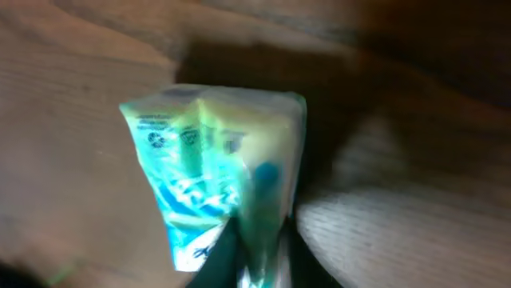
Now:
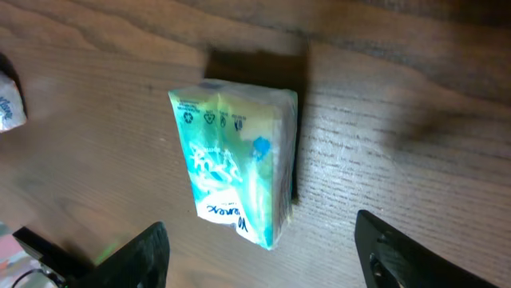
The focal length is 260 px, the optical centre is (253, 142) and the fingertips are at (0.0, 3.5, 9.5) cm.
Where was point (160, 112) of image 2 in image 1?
[99, 120]
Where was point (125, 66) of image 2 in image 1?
[52, 60]
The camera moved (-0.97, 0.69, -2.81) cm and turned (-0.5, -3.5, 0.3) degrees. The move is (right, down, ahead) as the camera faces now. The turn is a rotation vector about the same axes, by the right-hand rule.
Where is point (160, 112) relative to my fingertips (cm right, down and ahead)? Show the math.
Match in image 1: (99, 120)
Lens distortion: small
Corrected for the turn = (99, 120) rotated by (0.5, 3.5, -0.3) degrees = (120, 119)
Shift in x = 120 - 160 = -40 px
Pixels from centre = 120 - 253 = -133 px
Depth = (focal length * move right - pixels from centre * move ahead) / shift = (260 * (-0.97) - (-133) * (-2.81)) / (-40) = (-252.2 - 373.73) / (-40) = -625.93 / (-40) = 15.6 cm
Right of the camera = (x - centre x) * depth / focal length = (160 - 253) * 15.6 / 260 = -5.6 cm
Down from the camera = (y - centre y) * depth / focal length = (112 - 142) * 15.6 / 260 = -1.8 cm
Offset = (right, down, depth) - fingertips = (-5.6, -1.8, 15.6) - (0.0, 3.5, 9.5) = (-5.6, -5.3, 6.1) cm
Between the fingers? no
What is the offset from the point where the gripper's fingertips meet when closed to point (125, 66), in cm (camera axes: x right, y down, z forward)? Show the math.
Match in image 1: (52, 60)
Lens distortion: small
Corrected for the turn = (52, 60) rotated by (0.5, 3.5, -0.3) degrees = (75, 62)
Shift in x = 75 - 125 = -50 px
Pixels from centre = 75 - 253 = -178 px
Depth = (focal length * move right - pixels from centre * move ahead) / shift = (260 * (-0.97) - (-178) * (-2.81)) / (-50) = (-252.2 - 500.18) / (-50) = -752.38 / (-50) = 15.0 cm
Right of the camera = (x - centre x) * depth / focal length = (125 - 253) * 15.0 / 260 = -7.4 cm
Down from the camera = (y - centre y) * depth / focal length = (66 - 142) * 15.0 / 260 = -4.4 cm
Offset = (right, down, depth) - fingertips = (-7.4, -4.4, 15.0) - (0.0, 3.5, 9.5) = (-7.4, -7.9, 5.5) cm
Between the fingers? no
